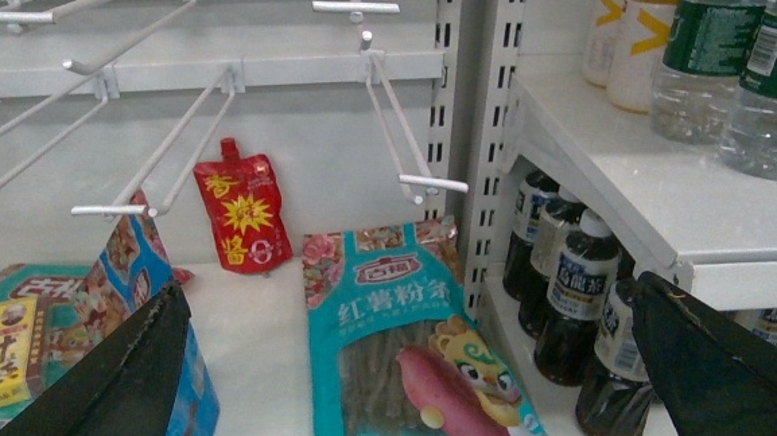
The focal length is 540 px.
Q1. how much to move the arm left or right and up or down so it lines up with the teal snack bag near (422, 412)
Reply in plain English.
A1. Approximately 5.0 centimeters to the right and 32.9 centimeters down.

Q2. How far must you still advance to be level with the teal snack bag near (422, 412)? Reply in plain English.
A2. The teal snack bag near (422, 412) is 22.4 centimeters ahead.

